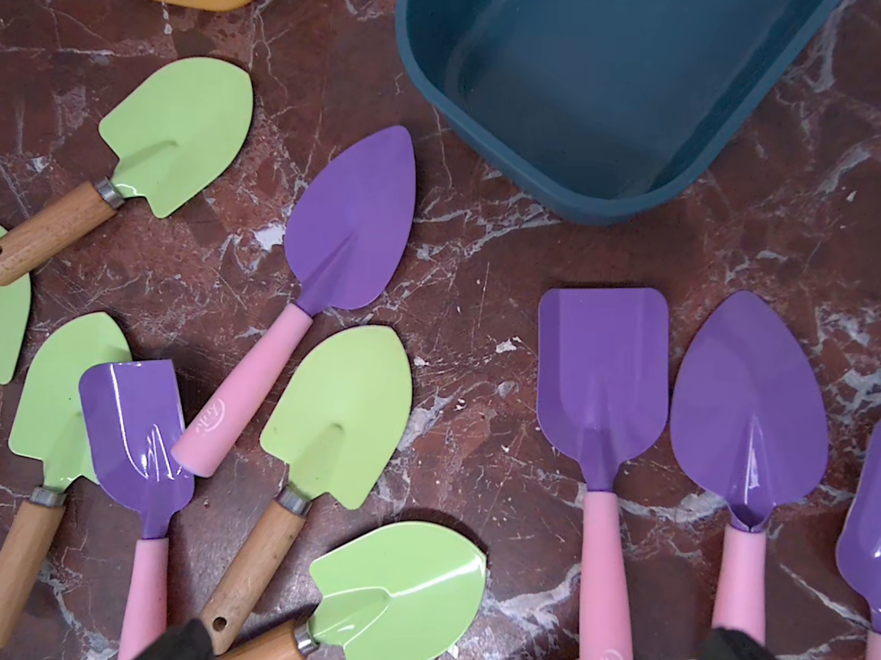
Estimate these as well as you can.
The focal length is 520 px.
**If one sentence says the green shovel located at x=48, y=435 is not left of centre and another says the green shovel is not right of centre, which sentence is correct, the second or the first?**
The second.

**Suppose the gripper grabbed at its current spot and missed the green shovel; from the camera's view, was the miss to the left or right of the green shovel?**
Right.

